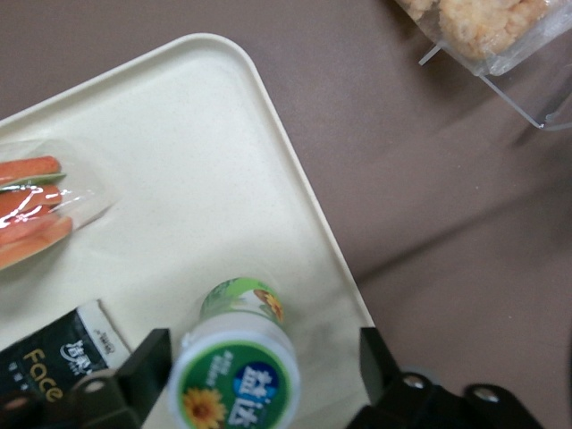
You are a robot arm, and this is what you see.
Please report the distance between the fingertips and the tray located at 180,127.

Approx. 5.5 in

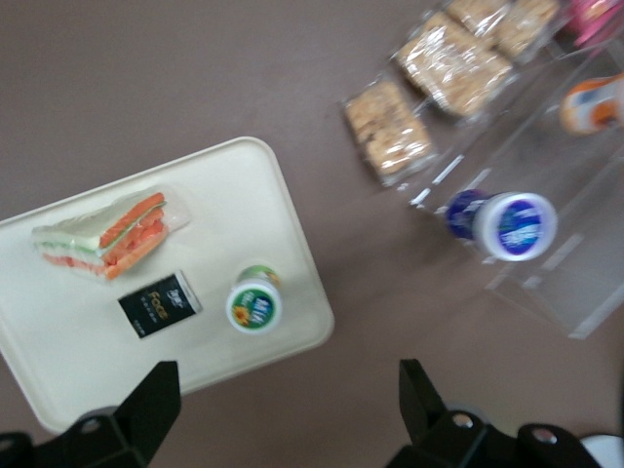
Please report the distance between the fingertips and the tray located at 76,358.

Approx. 16.6 in

